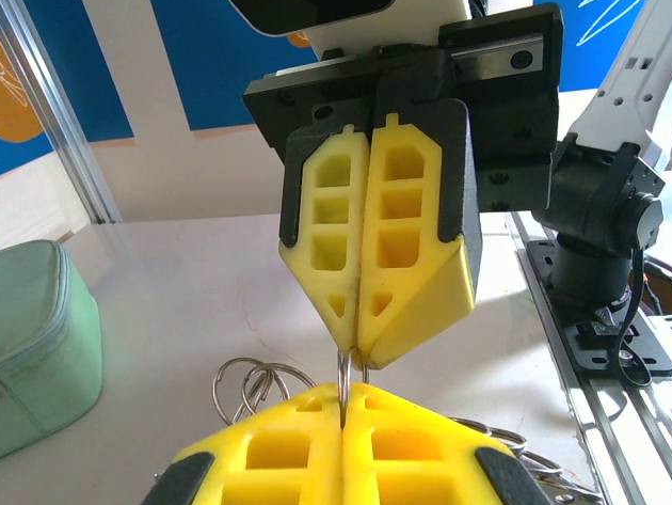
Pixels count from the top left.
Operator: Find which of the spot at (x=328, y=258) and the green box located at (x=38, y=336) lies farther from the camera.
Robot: the green box located at (x=38, y=336)
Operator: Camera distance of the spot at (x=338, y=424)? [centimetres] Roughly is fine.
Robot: 7 cm
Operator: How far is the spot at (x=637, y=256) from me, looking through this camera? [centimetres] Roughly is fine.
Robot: 33 cm
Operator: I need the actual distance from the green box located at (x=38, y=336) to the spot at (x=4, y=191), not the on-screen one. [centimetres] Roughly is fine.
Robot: 45 cm
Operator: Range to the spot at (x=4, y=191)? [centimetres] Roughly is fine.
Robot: 65 cm
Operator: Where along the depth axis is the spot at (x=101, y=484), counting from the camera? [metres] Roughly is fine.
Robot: 0.31 m
